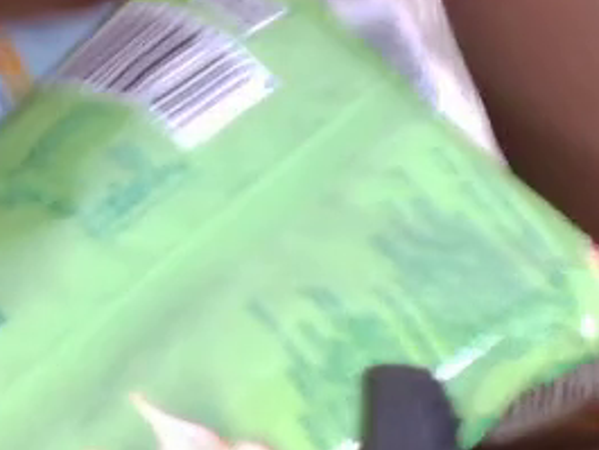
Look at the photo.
> Find out if the surface at <80, 191> is farther than 10 cm from the camera
A) Yes
B) No
A
> Tell me how far into the scene the surface at <224, 383> sits, measured from the camera.
A) 21.9 cm
B) 43.6 cm
A
> What is the distance between the camera and the surface at <21, 383>?
A) 41.9 cm
B) 20.2 cm
C) 87.0 cm
B
> In this picture, how far from the camera is the surface at <233, 41>?
A) 24.6 cm
B) 9.0 cm
C) 14.9 cm
A
